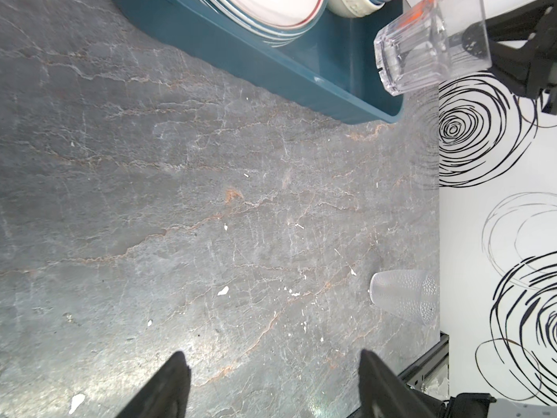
How far must the fingertips go to be at the frosted tumbler at pixel x=430, y=46 in metres? -> 0.287
